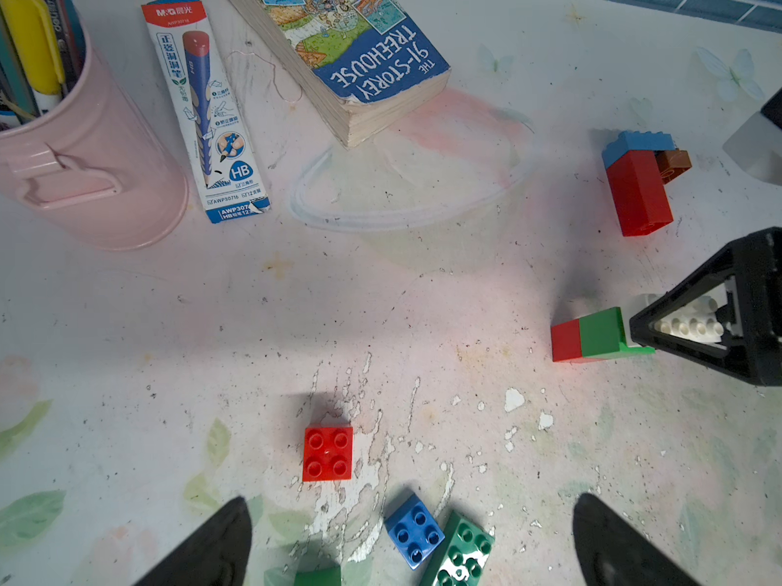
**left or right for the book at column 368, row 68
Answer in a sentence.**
Aligning the TCP with the book at column 368, row 68 requires a shift to the left.

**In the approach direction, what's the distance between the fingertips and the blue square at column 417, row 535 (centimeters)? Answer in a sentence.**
Looking down the gripper's axis, the fingertips are behind the blue square at column 417, row 535 by 8.4 cm.

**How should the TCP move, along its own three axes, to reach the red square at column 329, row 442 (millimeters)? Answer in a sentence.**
Measured from the fingertips in the gripper frame, the red square at column 329, row 442 lies 55 mm to the left, 84 mm down and 99 mm forward.

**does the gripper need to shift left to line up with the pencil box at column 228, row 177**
Yep

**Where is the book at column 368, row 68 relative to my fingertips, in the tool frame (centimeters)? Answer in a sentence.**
The TCP reaches the book at column 368, row 68 after a tool-frame translation of 3.8 cm to the left, 13.9 cm up and 29.3 cm forward.

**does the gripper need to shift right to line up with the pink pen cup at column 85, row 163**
Nope

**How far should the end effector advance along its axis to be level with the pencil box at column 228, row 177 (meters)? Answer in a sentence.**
To be level with the pencil box at column 228, row 177, the gripper must still advance 0.220 m.

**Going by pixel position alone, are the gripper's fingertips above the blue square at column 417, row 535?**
Yep.

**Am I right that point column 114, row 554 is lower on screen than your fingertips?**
Yep.

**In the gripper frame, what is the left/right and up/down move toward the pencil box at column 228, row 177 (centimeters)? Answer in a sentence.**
Aligning the claw with the pencil box at column 228, row 177 in the gripper's own frame takes 14.7 cm to the left and 6.0 cm up.

